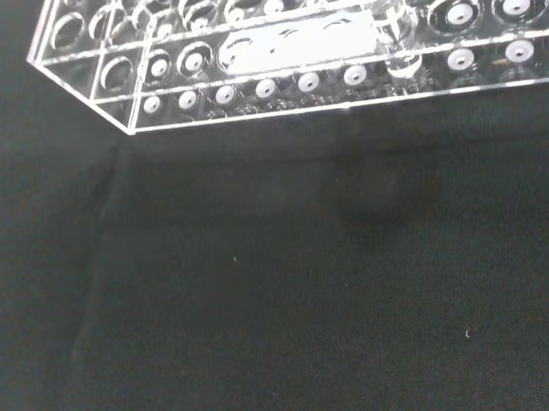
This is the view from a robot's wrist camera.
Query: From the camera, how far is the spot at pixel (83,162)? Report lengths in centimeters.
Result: 30.8
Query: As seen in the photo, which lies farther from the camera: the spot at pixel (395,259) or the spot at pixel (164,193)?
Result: spot at pixel (164,193)
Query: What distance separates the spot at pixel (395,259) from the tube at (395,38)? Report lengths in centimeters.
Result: 9.1
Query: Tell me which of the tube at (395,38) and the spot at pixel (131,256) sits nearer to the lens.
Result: tube at (395,38)
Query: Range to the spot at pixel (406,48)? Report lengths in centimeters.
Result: 21.8
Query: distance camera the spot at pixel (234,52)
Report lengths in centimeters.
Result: 26.1
